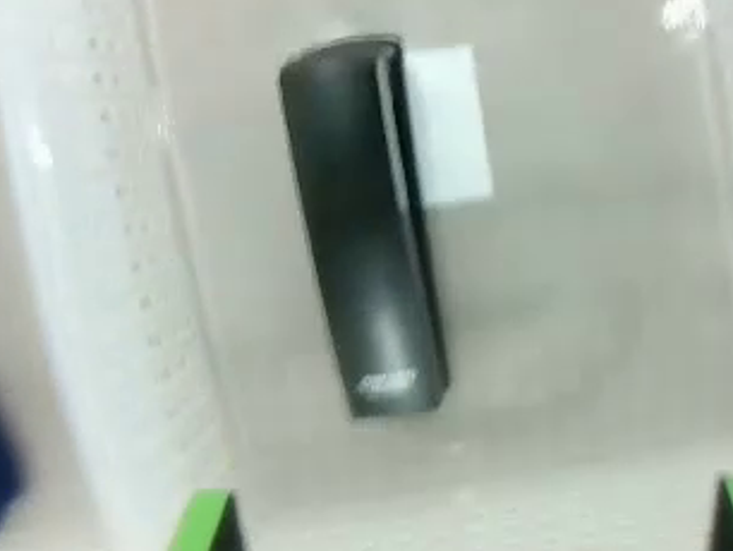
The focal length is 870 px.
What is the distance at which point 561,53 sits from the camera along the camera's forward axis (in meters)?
0.27

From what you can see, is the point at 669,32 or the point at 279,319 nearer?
the point at 669,32

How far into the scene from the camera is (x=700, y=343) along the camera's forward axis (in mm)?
280

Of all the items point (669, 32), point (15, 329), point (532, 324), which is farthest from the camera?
point (15, 329)

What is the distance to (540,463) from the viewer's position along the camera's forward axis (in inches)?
11.65

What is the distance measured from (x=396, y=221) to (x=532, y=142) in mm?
61

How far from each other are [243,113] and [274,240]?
0.145 ft

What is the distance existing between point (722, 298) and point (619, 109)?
0.239 ft

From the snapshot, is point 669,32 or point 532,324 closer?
point 669,32

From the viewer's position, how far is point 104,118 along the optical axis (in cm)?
26.0

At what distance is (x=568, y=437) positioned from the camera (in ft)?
0.96

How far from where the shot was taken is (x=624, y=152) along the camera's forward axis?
0.896ft

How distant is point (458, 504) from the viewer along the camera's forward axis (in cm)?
30.1

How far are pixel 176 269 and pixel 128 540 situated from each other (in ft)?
0.31

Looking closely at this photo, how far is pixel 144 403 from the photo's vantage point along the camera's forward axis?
260mm

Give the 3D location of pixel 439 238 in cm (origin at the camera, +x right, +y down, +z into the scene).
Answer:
(2.4, -1.2, 28.7)

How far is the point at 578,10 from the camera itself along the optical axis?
26.7cm

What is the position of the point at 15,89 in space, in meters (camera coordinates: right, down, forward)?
(-0.097, -0.050, 0.222)

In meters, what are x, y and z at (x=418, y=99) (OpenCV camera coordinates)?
(0.016, -0.057, 0.280)

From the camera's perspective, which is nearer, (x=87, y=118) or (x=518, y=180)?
(x=87, y=118)

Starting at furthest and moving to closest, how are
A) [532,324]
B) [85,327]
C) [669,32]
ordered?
[532,324] → [669,32] → [85,327]

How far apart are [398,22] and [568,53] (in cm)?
5.6

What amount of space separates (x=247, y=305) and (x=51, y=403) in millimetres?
91
